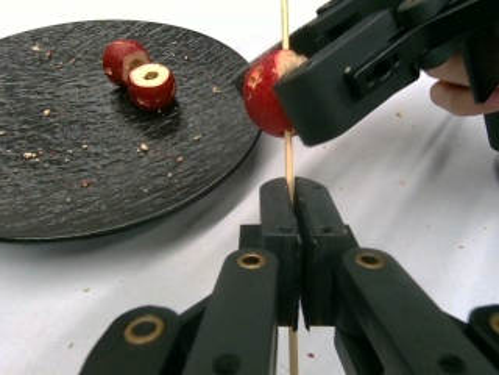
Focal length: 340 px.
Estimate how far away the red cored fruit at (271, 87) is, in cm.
9.1
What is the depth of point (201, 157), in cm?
18.9
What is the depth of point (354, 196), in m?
0.200
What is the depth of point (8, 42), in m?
0.239
